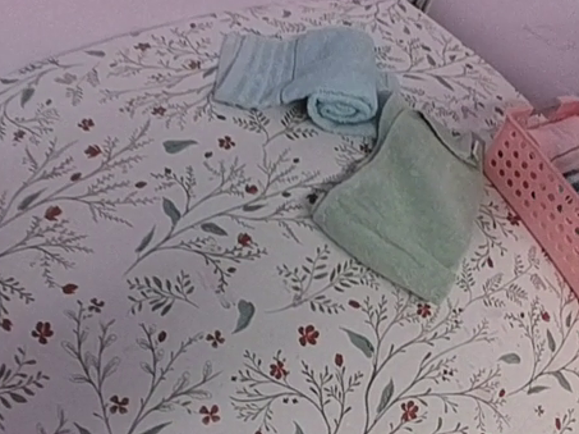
<question>Width across the green towel, please. Round it. Don't use digits.</question>
<answer>Twelve centimetres</answer>
